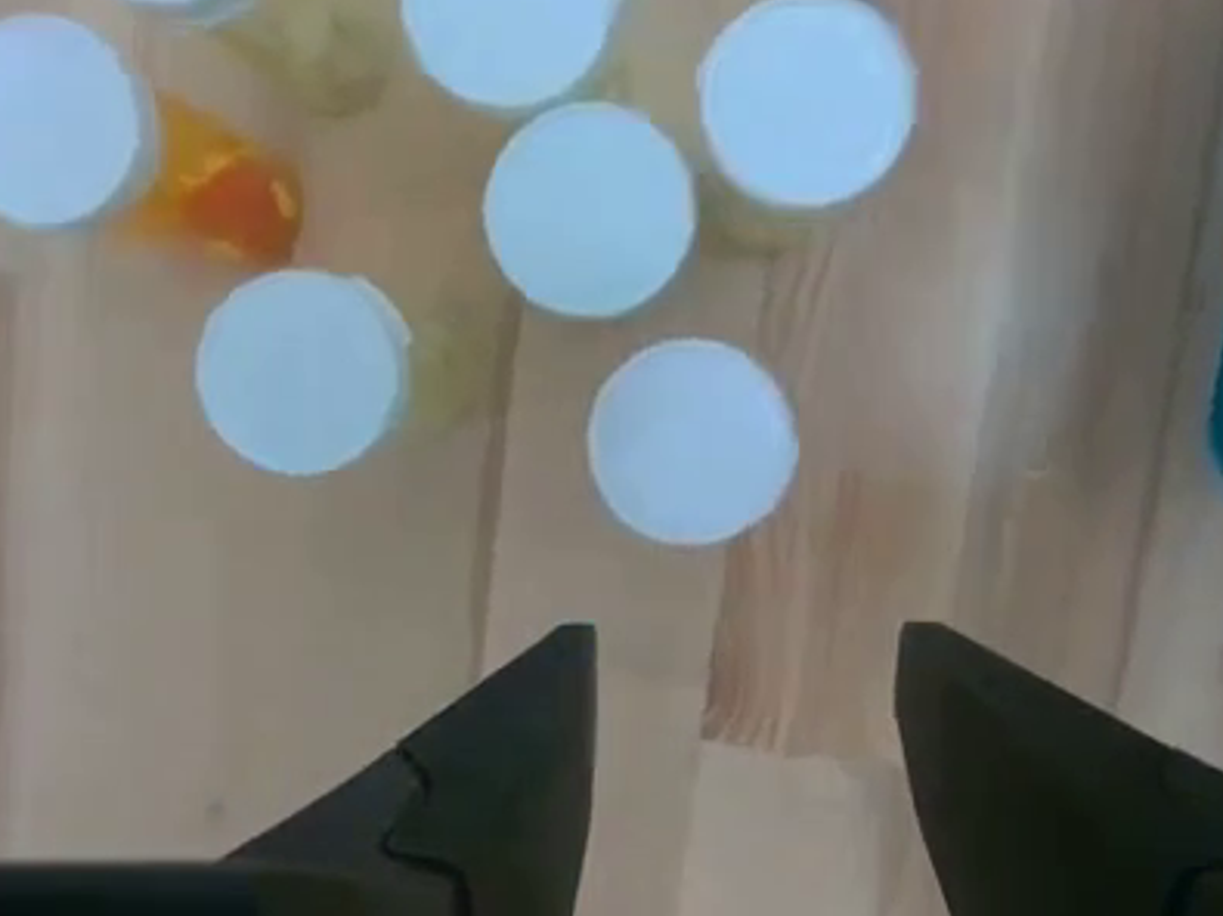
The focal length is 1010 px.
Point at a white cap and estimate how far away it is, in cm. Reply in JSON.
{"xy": [695, 450], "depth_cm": 12.7}
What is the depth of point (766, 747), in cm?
19.4
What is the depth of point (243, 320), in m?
0.127
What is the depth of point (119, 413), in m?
0.191
